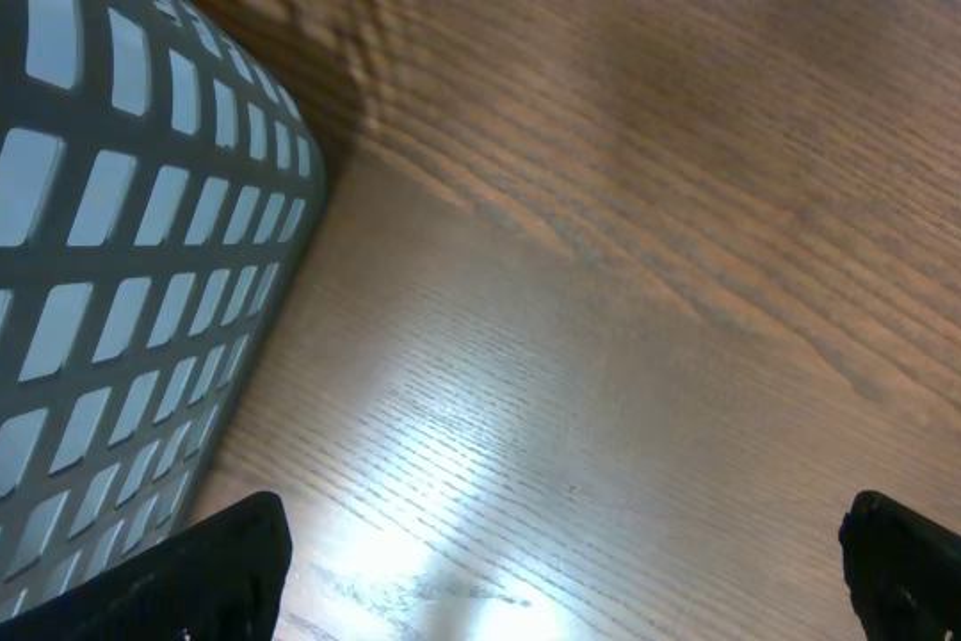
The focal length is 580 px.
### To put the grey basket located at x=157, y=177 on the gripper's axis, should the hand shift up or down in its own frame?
Go up.

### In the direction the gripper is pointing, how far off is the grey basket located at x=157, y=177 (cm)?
8.4cm.

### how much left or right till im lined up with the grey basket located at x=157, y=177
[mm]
Close to 108mm left.

